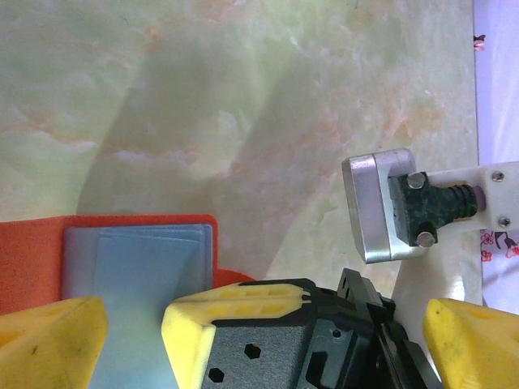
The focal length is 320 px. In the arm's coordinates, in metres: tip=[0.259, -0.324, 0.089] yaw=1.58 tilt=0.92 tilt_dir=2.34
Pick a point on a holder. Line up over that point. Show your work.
Holder: at (130, 243)
Going straight down, the gripper lands at: (155, 264)
Offset right in the picture ≈ -0.012 m
Offset up in the picture ≈ 0.011 m
Picture right, in the arm's axes = (cos(yaw), sin(yaw)) = (cos(1.58), sin(1.58)) = (-0.009, 1.000)
Picture up, in the arm's axes = (-sin(yaw), cos(yaw)) = (-1.000, -0.009)
Move = offset right × picture right + offset up × picture up = -0.012 × (-0.009, 1.000) + 0.011 × (-1.000, -0.009) = (-0.011, -0.012) m
Goal = tip + move = (0.259, -0.324) + (-0.011, -0.012) = (0.248, -0.336) m
Distance to move = √((-0.011)² + (-0.012)²) = 0.016 m
Lined up before moving (within 0.02 m)? 0.016 < 0.02, so yes
